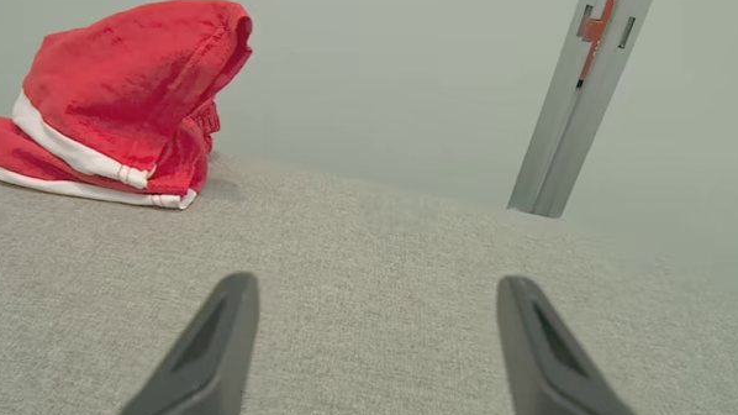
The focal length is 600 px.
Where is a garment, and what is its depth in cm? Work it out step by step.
Pixel: (104, 137)
Opposite edges: (80, 195), (105, 19)
Span in pixels = √((105 - 80)² + (195 - 19)²) = 178 px
True span ≈ 10.9 cm
Depth = focal length × true span / span in pixels = 600 × 10.9 / 178 = 36.7 cm
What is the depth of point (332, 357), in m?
0.283
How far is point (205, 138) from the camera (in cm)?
44.1
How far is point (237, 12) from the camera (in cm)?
33.6
